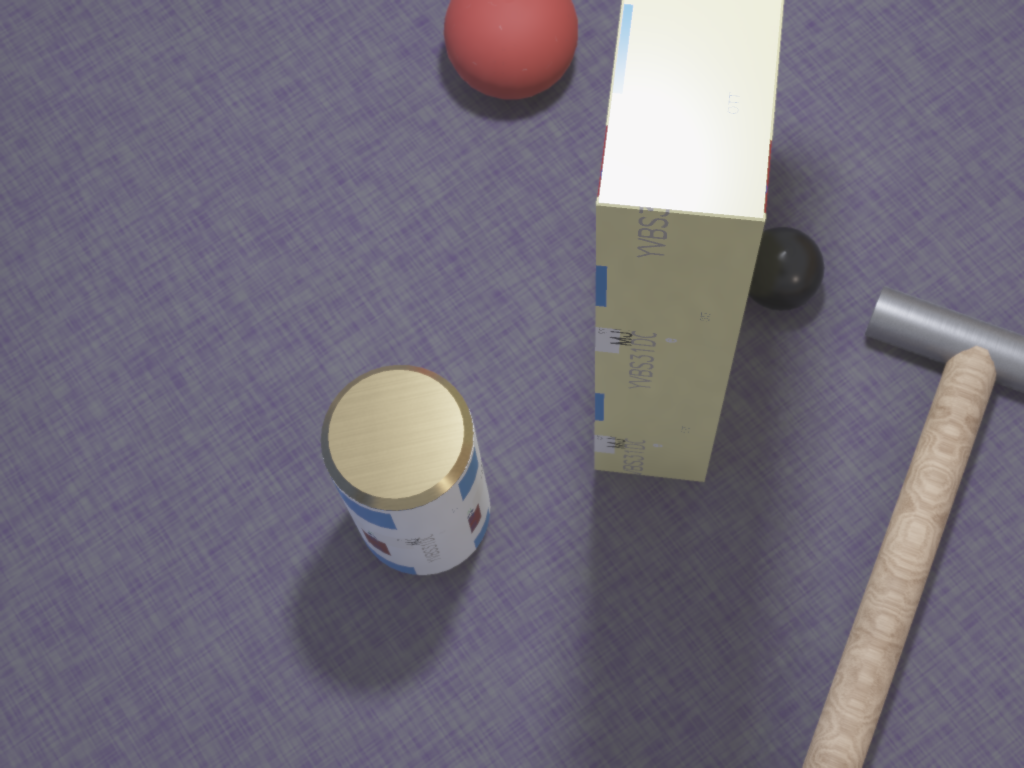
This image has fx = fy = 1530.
Calculate the distance from the spot at (430, 552) to the ball seen at (786, 269).
=> 226 mm
What's the camera's distance to the box seen at (679, 224)?
=> 507 mm
At what distance from the camera does the ball seen at (786, 269) appear?
=> 759 mm
The can seen at (408, 468) — depth?
=> 645 mm
does the spot at (750, 365) sit further than 400 mm away from the lens
Return a boolean.
=> True
So how far away from us is the spot at (430, 552) in this picture?
=> 712 mm
As seen in the photo, which lies farther from the camera: the spot at (748, 339) or the spot at (610, 398)?
=> The spot at (748, 339)
